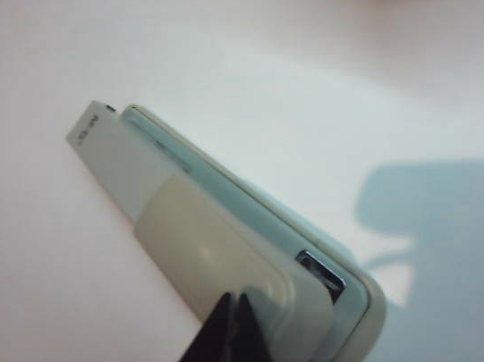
Query: Estimate how far the stapler sits to the left or right of the gripper tips.
Result: Left: 0.5cm.
Query: tcp to the stapler along the approach axis, how far
Result: Approx. 2.1cm.
